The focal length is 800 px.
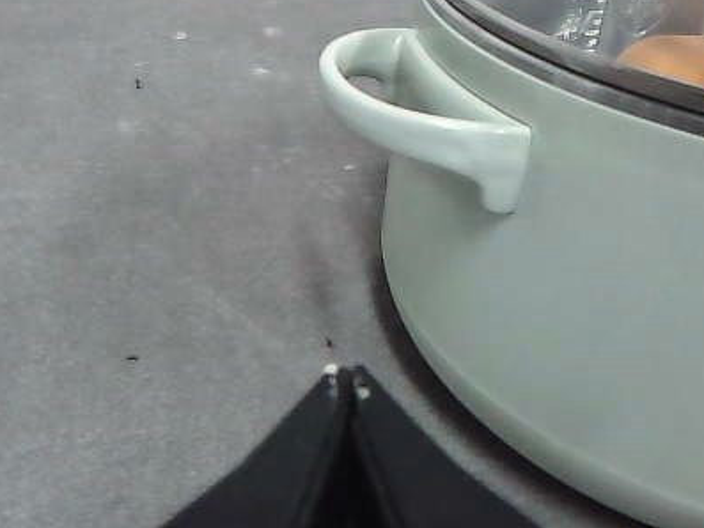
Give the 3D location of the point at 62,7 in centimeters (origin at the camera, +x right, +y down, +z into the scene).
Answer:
(-21.8, -19.3, 60.0)

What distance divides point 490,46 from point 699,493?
12.4cm

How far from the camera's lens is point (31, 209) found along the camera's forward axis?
375 mm

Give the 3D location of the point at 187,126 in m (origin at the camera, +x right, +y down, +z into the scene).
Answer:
(-0.092, -0.077, 0.447)

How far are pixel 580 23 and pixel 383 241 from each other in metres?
0.119

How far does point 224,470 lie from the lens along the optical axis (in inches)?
10.15

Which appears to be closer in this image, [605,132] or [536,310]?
[605,132]

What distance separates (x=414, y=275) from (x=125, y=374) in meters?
0.112

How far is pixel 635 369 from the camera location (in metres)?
0.199

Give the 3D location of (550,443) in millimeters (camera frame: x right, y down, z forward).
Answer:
(56, 50, 229)

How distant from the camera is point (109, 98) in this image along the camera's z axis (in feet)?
1.558

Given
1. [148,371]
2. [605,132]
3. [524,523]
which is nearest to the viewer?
[524,523]

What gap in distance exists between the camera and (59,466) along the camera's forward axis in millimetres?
257

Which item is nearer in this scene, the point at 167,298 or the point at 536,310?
the point at 536,310

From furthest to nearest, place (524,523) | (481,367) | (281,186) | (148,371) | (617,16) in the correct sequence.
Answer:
(281,186) → (617,16) → (148,371) → (481,367) → (524,523)

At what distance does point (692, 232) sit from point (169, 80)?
0.389 meters

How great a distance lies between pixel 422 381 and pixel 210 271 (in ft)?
0.350

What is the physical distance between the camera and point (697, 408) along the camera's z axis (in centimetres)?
19.5

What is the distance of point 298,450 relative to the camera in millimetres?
101

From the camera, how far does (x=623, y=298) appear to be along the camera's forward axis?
19.2 centimetres

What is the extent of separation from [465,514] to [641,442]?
0.140 m

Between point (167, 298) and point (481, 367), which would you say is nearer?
point (481, 367)

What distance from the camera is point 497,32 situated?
19.9cm
